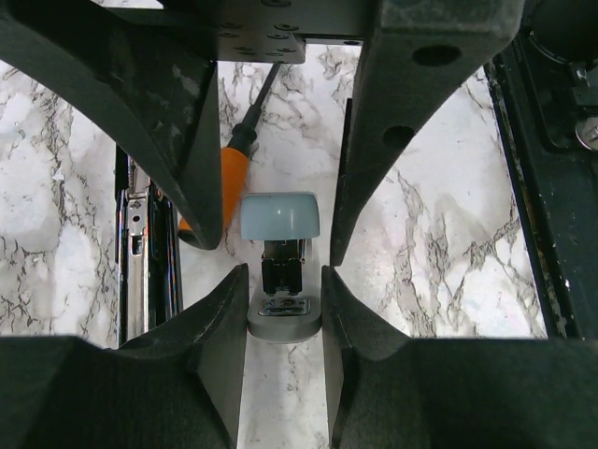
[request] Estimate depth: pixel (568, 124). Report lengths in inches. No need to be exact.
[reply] approximately 11 in
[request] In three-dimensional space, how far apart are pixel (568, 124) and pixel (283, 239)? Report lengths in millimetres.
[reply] approximately 265 mm
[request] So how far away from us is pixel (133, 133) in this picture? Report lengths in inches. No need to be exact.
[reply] approximately 4 in
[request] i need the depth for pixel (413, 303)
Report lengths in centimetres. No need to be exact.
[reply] approximately 23 cm
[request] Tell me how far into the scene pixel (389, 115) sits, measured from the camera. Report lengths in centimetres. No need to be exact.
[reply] approximately 9 cm
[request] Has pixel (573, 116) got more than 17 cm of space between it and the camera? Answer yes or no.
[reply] yes
